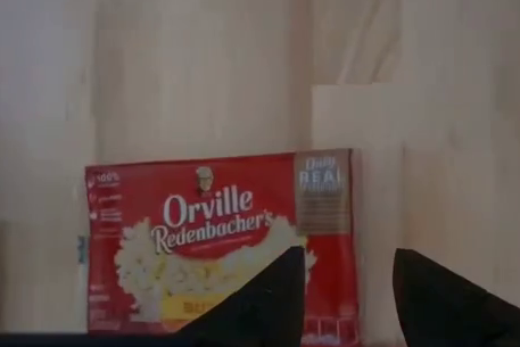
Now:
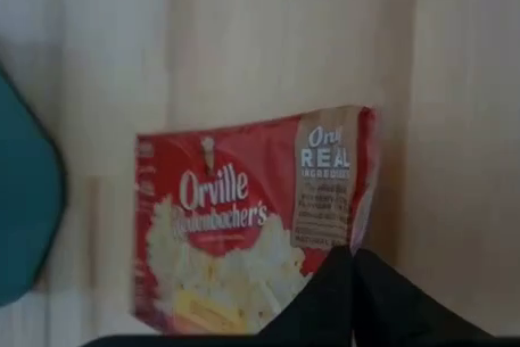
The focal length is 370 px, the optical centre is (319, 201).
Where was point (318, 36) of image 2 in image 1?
[238, 102]
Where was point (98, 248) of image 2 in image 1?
[8, 293]
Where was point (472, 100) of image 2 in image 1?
[355, 154]
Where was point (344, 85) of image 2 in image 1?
[262, 140]
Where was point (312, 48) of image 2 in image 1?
[234, 110]
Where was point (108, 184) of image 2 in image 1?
[21, 228]
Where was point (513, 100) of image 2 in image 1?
[380, 154]
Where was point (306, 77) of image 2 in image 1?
[230, 133]
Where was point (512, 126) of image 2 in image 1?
[381, 171]
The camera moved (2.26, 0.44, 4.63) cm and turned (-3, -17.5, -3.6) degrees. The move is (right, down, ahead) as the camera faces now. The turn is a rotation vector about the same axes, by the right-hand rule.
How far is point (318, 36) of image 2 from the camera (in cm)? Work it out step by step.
Match in image 1: (238, 102)
Lens distortion: small
Corrected for the turn = (238, 102) rotated by (3, 17.5, 3.6) degrees = (359, 81)
Shift in y = 81 − 36 = 45 px
Pixels from centre = 81 − 201 = -120 px
Depth = (focal length × move down − pixels from centre × move ahead) ÷ shift = (370 × 0.44 − (-120) × 4.63) ÷ 45 = (162.8 − (-555.6)) ÷ 45 = 718.4 ÷ 45 = 16.0 cm
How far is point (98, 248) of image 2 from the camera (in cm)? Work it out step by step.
Match in image 1: (8, 293)
Lens distortion: small
Corrected for the turn = (8, 293) rotated by (3, 17.5, 3.6) degrees = (164, 246)
Shift in x = 164 − 98 = 66 px
Pixels from centre = 164 − 319 = -155 px
Depth = (focal length × move right − pixels from centre × move ahead) ÷ shift = (370 × 2.26 − (-155) × 4.63) ÷ 66 = (836.2 − (-717.65)) ÷ 66 = 1553.85 ÷ 66 = 23.5 cm
